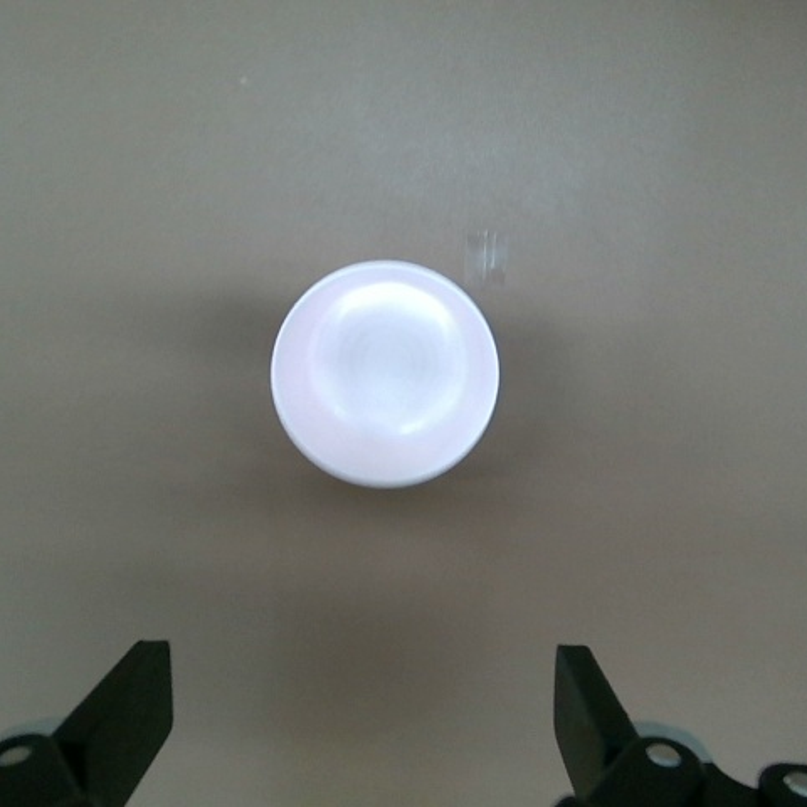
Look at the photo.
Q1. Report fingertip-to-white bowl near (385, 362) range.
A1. approx. 236 mm

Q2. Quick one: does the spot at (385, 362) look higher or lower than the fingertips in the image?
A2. higher

